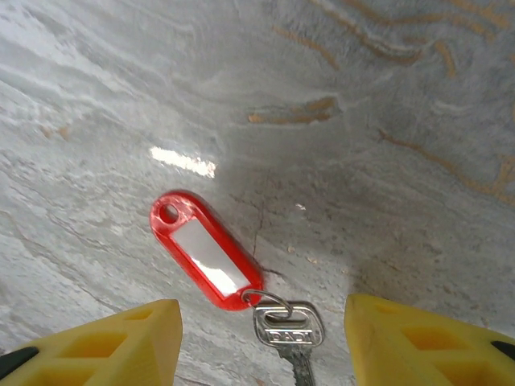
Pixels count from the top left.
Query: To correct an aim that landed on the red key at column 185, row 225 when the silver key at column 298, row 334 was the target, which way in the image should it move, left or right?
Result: Right
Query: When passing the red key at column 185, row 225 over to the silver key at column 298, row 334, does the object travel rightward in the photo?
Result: Yes
